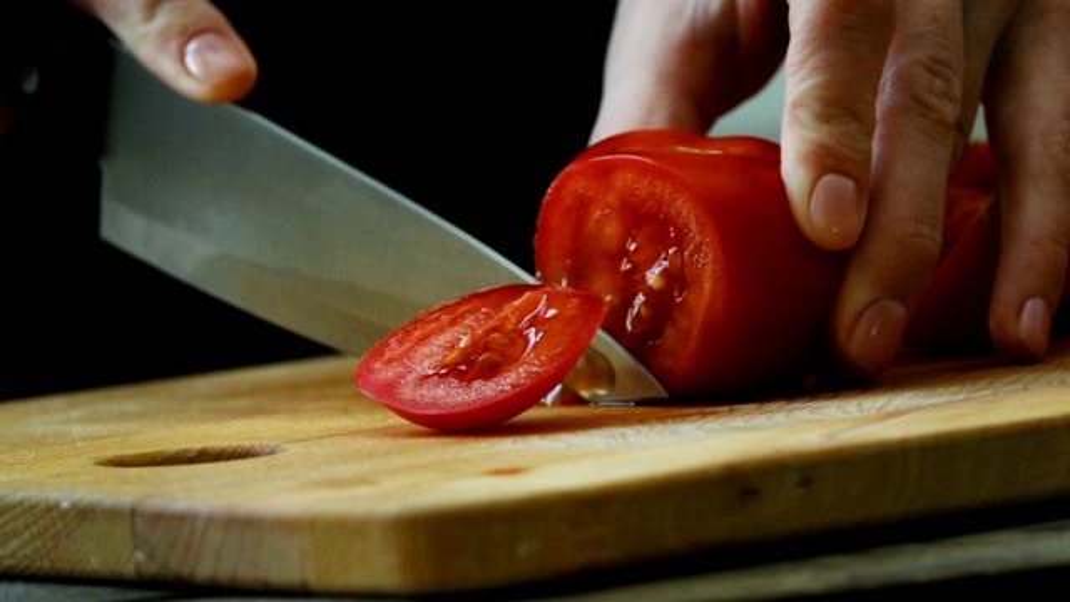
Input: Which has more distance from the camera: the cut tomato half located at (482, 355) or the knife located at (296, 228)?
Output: the knife
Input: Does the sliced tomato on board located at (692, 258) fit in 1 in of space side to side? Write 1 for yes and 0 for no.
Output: 0
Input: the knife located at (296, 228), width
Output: ~1.5 in
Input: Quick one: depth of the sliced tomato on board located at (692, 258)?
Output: ~17.0 in
